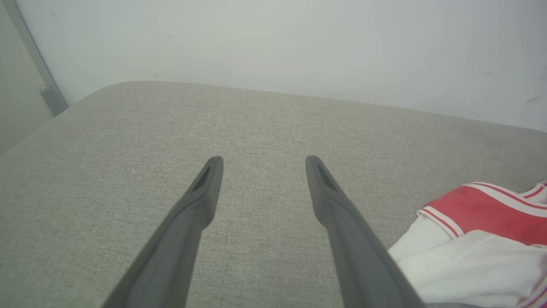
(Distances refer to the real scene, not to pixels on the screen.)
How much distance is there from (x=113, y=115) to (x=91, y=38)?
0.408 m

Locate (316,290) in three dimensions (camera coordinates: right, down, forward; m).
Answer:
(0.035, 0.113, 0.162)

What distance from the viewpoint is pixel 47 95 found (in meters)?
0.609

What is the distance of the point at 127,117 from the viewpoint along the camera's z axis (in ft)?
1.018

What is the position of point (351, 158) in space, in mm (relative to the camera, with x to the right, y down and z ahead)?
(105, 15, 275)

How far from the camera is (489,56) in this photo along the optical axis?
1.666ft

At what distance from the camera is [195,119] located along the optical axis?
316 millimetres

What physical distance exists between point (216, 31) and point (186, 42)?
8.7 centimetres

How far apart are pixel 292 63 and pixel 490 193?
0.471 metres

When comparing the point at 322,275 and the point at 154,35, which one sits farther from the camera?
the point at 154,35

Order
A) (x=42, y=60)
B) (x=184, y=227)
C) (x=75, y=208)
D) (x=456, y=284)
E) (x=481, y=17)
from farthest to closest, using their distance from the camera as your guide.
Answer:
1. (x=42, y=60)
2. (x=481, y=17)
3. (x=75, y=208)
4. (x=456, y=284)
5. (x=184, y=227)

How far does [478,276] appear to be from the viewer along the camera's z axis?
14.7cm

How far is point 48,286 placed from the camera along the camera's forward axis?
5.74 inches

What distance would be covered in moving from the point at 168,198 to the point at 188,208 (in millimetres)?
157

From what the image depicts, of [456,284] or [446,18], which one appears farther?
[446,18]

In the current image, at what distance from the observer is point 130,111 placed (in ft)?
1.059

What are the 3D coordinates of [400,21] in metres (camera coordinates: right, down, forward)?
(0.303, -0.296, 0.476)

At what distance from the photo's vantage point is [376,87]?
0.579 m

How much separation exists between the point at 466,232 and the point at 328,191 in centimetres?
20.4

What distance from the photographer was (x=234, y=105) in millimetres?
367

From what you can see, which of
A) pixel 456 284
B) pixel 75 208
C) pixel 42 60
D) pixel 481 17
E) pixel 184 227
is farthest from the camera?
pixel 42 60

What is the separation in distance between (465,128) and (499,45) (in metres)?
0.324
